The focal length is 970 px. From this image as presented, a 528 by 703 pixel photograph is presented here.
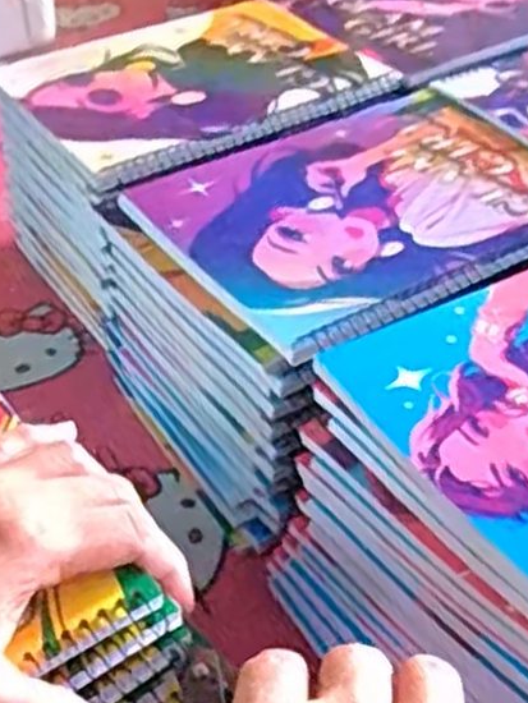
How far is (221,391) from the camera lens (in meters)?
0.441

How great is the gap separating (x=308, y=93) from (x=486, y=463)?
29.8 cm

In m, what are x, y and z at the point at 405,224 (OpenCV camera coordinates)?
(0.067, -0.059, 0.462)

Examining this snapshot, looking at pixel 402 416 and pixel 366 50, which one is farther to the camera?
pixel 366 50

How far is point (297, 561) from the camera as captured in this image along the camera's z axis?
40.9 cm

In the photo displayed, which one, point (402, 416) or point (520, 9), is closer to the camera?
point (402, 416)

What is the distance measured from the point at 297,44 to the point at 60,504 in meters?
0.405

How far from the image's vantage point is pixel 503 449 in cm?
34.4

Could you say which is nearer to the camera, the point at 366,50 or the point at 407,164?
the point at 407,164

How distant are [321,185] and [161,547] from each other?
23.7 centimetres

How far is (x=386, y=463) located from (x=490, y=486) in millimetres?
38

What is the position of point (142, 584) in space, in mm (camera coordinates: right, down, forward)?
(-38, 74, 305)

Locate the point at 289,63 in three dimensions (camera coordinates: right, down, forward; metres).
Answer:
(0.016, -0.170, 0.596)

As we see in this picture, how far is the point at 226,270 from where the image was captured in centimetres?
43.9

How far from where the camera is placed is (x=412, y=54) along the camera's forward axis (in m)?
0.607

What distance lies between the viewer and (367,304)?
41.5cm

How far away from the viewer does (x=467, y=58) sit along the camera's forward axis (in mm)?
595

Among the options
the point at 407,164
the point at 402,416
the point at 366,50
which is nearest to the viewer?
the point at 402,416

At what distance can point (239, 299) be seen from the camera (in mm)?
424

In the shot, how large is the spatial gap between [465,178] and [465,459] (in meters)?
0.200

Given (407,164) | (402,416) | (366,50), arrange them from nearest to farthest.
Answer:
(402,416) < (407,164) < (366,50)

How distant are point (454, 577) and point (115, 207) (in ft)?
0.837

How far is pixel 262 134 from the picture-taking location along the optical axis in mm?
536
